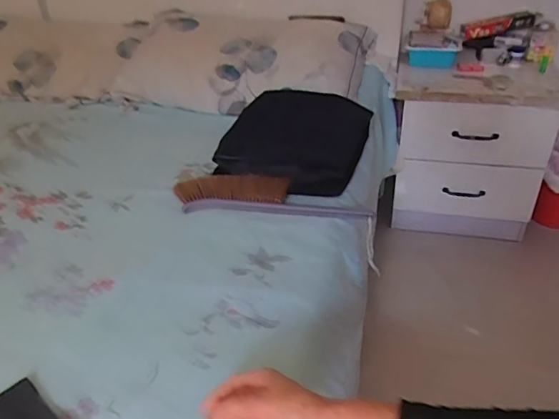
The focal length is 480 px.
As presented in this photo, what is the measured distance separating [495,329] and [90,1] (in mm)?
1607

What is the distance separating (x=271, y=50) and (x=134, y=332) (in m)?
0.799

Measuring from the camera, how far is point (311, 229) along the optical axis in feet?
2.610

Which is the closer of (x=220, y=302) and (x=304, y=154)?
(x=220, y=302)

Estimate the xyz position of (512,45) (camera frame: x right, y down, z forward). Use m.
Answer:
(0.636, -0.449, 1.303)

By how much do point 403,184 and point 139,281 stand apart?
0.932 metres

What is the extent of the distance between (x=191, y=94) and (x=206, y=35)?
0.161 metres

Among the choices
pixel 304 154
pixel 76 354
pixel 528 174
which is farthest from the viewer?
pixel 528 174

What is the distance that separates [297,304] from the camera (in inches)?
26.33

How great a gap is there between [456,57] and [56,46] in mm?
1120

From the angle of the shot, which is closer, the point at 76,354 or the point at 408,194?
the point at 76,354

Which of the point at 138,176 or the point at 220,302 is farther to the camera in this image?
the point at 138,176

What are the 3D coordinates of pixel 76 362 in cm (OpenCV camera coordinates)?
(-25.7, 19.4, 60.2)

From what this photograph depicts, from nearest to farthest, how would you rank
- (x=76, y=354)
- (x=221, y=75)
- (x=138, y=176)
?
(x=76, y=354) < (x=138, y=176) < (x=221, y=75)

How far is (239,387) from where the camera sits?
0.474m

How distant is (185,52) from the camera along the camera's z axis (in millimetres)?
1195

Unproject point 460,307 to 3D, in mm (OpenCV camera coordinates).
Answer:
(584, 315, 1536)

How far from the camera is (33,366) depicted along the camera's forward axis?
1.957 ft

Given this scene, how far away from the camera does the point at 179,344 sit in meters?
0.622

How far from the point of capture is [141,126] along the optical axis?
1.164m

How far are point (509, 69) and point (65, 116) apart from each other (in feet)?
3.746

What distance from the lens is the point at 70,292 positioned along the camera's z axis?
28.19 inches

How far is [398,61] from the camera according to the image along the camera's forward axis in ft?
4.417
